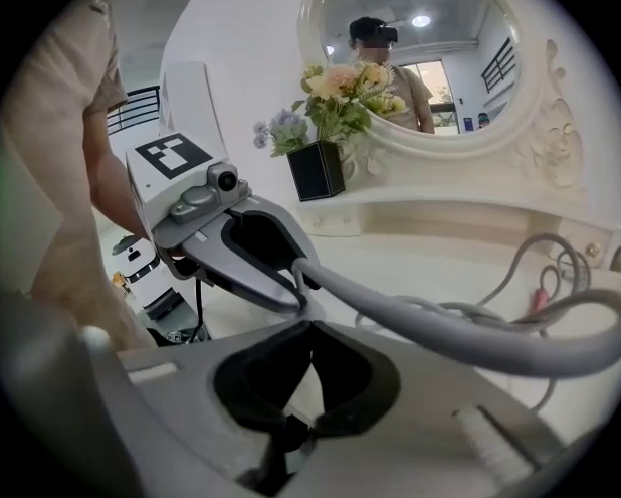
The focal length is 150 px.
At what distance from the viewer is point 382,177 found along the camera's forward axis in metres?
0.323

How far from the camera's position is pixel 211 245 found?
0.336ft

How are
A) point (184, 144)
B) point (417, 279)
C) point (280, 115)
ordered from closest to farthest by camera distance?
point (184, 144), point (417, 279), point (280, 115)

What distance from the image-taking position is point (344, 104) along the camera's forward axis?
193 mm

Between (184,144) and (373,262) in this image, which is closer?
(184,144)

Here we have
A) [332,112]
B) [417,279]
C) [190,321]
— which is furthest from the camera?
[190,321]

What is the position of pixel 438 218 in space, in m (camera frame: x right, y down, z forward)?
(0.288, -0.066, 0.277)

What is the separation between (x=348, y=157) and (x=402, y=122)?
0.508 feet

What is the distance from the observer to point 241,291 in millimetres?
101

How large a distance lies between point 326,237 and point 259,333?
30.6 centimetres

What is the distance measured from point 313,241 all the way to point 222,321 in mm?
256

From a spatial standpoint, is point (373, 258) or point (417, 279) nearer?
point (417, 279)

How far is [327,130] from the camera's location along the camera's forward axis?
10.52 inches

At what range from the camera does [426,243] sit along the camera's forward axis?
23.9 cm

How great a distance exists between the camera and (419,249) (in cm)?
23.5

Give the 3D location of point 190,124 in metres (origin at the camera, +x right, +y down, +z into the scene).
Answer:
(-0.690, -0.704, 0.574)

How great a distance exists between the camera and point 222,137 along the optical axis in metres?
0.736

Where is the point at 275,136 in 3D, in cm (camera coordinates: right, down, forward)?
(-9.5, -30.3, 34.6)

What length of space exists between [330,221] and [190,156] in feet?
0.936

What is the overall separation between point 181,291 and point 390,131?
3.782 feet

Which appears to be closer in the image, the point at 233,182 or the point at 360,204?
the point at 233,182

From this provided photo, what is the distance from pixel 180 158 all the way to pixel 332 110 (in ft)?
0.864

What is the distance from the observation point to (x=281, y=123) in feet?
1.083
